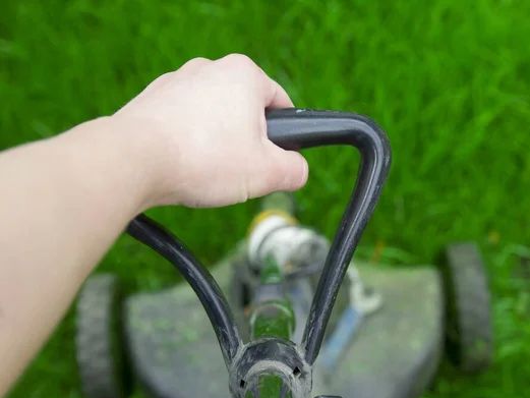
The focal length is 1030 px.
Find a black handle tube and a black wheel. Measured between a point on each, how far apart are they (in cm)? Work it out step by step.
Black handle tube: pixel (358, 205), depth ≈ 70.5 cm
Black wheel: pixel (468, 308), depth ≈ 115.9 cm
Gap across the image ≈ 18.9 cm
Depth gap = 115.9 - 70.5 = 45.4 cm
Straight-line distance = sqrt(gap across the image^2 + depth gap^2) = sqrt(18.9^2 + 45.4^2) = 49.2 cm
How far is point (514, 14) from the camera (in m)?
1.547
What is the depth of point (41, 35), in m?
1.532
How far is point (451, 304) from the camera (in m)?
1.188
